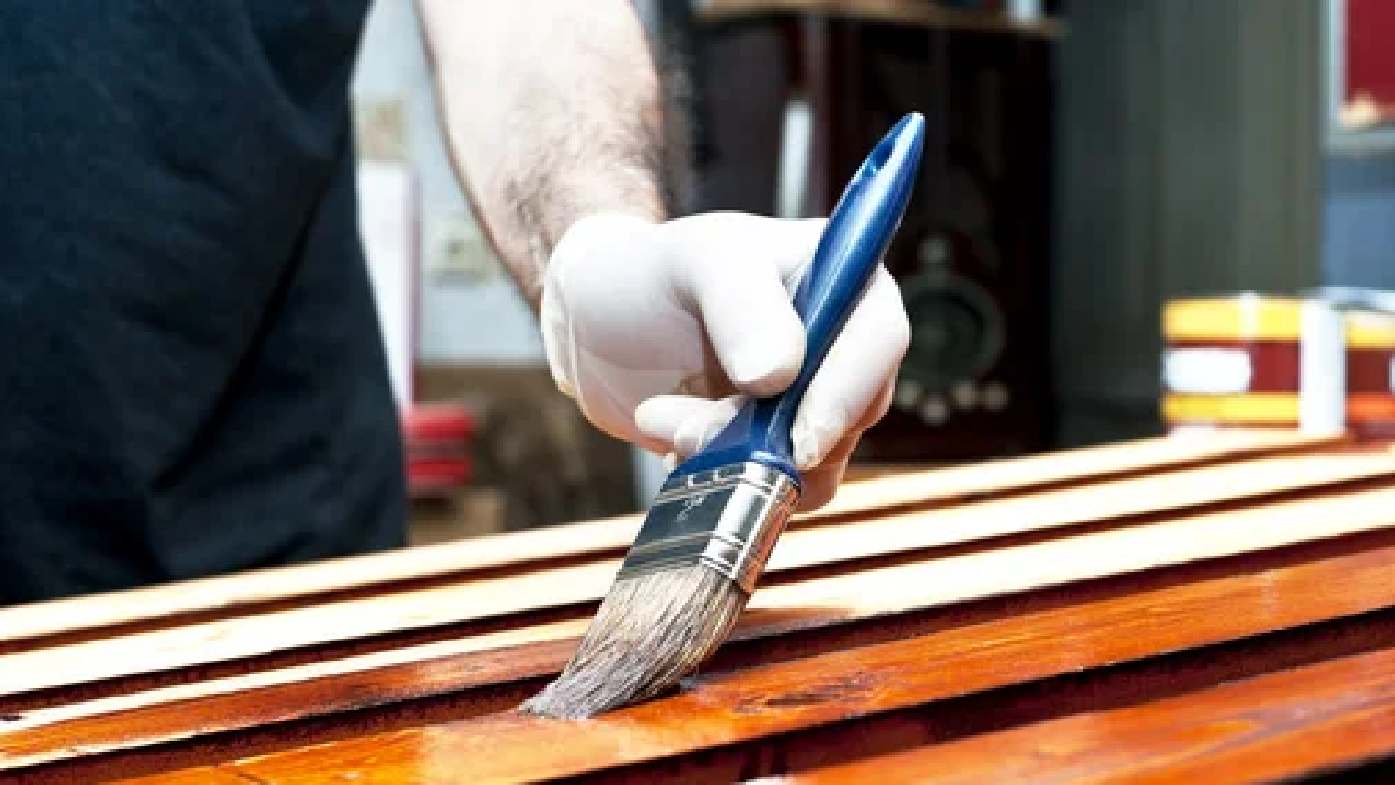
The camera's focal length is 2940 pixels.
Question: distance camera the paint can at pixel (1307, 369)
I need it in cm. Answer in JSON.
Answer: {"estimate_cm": 138.2}

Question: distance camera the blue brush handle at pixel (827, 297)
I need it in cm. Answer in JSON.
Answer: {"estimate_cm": 86.8}

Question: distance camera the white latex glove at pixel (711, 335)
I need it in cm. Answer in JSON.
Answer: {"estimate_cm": 87.7}

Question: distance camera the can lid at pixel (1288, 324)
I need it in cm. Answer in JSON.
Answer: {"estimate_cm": 138.4}

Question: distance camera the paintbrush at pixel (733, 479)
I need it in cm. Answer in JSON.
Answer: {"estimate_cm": 83.9}

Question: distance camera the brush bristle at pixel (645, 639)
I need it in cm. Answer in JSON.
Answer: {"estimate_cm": 80.7}

